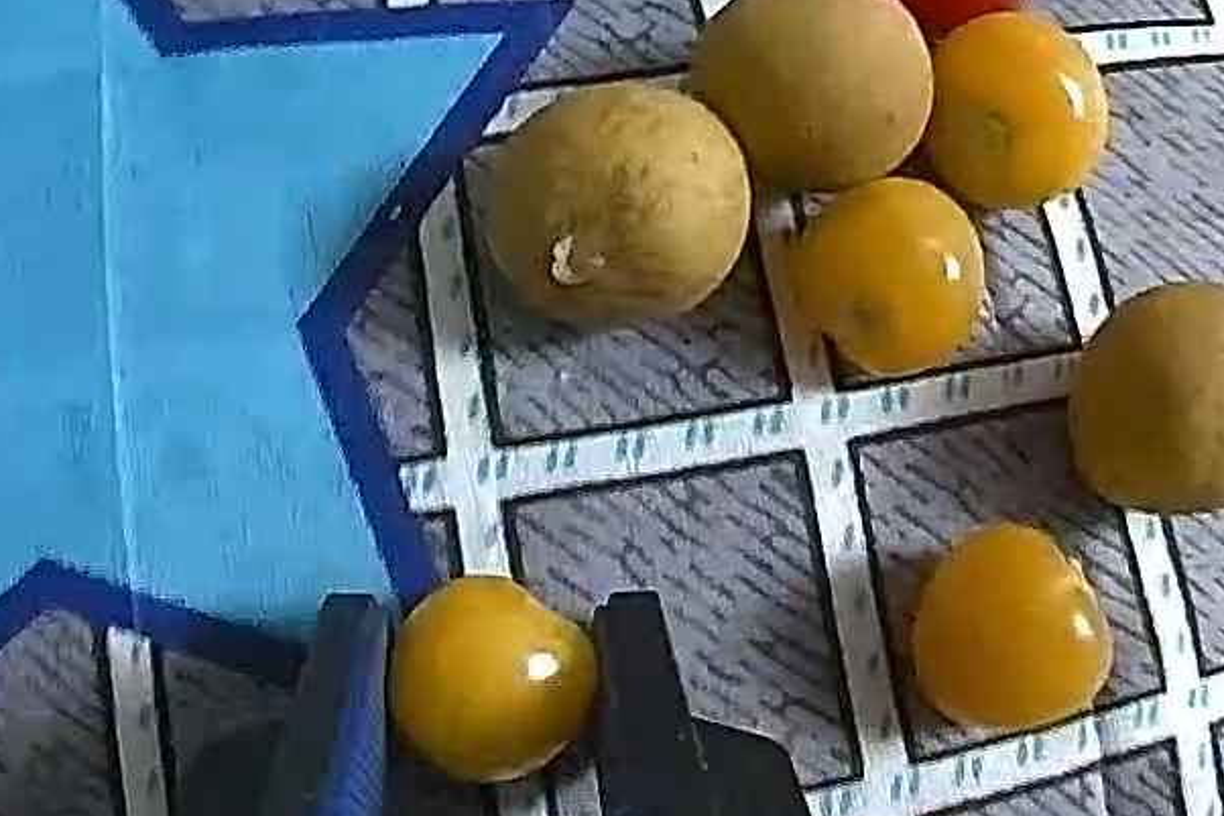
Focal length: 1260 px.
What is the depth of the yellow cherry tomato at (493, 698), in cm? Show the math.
Real span: about 2.0 cm
Opposite edges: (493, 576), (493, 784)
Span in pixels = 784 - 576 = 208 px
Distance = focal length * real span / span in pixels = 1260 * 2.0 / 208 = 12.1 cm
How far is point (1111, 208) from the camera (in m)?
0.147
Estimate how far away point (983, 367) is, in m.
0.140
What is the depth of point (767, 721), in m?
0.127
